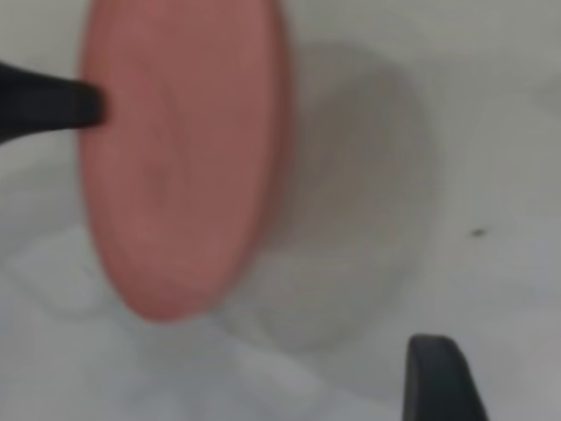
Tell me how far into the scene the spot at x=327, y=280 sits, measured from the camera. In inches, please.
15.9in
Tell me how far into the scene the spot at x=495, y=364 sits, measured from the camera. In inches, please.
13.3in
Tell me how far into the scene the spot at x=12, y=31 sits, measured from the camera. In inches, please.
27.1in
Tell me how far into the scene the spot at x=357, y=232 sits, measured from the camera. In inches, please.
15.9in
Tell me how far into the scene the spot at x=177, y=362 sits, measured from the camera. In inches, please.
17.5in
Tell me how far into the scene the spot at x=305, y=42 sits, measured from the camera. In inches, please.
18.7in
